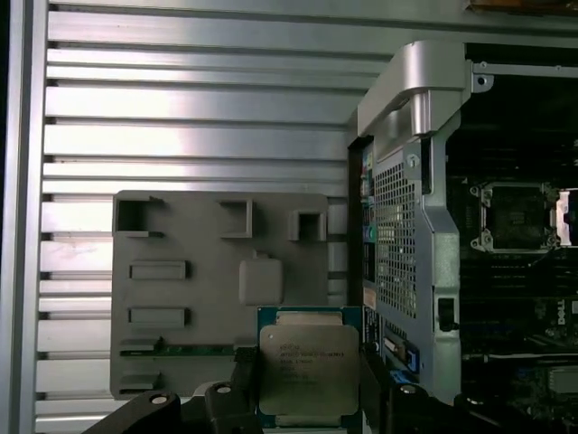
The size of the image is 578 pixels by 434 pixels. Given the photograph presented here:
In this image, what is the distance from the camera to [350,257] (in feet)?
1.211

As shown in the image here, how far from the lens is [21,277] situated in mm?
358

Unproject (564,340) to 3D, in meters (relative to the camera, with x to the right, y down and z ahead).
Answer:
(0.294, 0.127, 0.377)

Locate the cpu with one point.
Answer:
[307, 363]

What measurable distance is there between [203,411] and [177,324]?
26.3 centimetres

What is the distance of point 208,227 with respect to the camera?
0.367 metres

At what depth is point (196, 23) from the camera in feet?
1.253

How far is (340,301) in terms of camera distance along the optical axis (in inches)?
15.03

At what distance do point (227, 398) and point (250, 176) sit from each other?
294 mm

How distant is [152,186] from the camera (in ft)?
1.221

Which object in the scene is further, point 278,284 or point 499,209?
point 499,209

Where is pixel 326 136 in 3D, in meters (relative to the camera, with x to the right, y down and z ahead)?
(0.043, -0.091, 0.388)

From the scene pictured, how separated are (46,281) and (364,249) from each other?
0.324 metres

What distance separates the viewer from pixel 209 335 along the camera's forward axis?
363mm

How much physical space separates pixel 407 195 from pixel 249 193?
0.172 m

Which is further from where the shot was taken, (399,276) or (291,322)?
(399,276)

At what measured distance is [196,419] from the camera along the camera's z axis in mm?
101

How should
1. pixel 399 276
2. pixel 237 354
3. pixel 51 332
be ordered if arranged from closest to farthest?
1. pixel 237 354
2. pixel 399 276
3. pixel 51 332

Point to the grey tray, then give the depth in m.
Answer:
(209, 270), 0.365 m
